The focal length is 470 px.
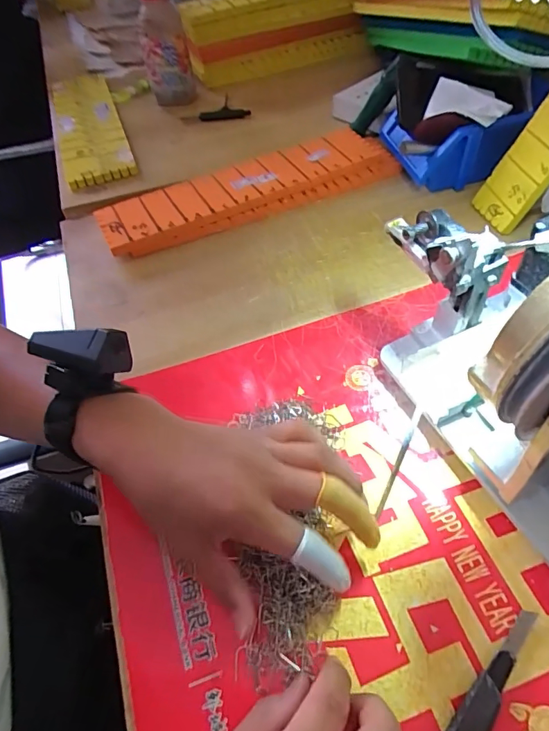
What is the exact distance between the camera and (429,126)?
1.771 ft

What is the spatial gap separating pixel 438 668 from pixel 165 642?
0.194m

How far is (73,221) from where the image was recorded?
0.613 metres

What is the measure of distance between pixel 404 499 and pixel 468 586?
6.9 cm

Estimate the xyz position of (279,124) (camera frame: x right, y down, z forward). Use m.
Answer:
(0.007, -0.390, 0.767)

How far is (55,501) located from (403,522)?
0.286 metres

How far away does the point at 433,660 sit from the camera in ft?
0.960

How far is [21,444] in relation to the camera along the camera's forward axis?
0.531 meters

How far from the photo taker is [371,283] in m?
0.499

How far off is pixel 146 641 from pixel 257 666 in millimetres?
102

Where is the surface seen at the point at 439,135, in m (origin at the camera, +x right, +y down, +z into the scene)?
(0.192, -0.268, 0.551)

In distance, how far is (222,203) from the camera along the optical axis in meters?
0.556

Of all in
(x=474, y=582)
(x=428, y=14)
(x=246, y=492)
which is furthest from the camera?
(x=428, y=14)

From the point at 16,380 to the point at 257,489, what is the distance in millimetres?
223

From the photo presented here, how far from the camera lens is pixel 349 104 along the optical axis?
27.72 inches

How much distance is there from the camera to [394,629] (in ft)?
0.998

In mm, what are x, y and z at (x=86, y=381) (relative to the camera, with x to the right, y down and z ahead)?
(-128, 11, 322)

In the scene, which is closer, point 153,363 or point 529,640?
point 529,640

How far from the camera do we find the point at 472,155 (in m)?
0.539

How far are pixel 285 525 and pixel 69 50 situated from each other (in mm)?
1150

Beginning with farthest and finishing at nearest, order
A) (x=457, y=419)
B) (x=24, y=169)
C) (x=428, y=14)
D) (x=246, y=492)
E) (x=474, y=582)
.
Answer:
(x=24, y=169)
(x=428, y=14)
(x=457, y=419)
(x=474, y=582)
(x=246, y=492)

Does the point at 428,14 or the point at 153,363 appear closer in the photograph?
the point at 153,363

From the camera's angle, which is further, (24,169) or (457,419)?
(24,169)
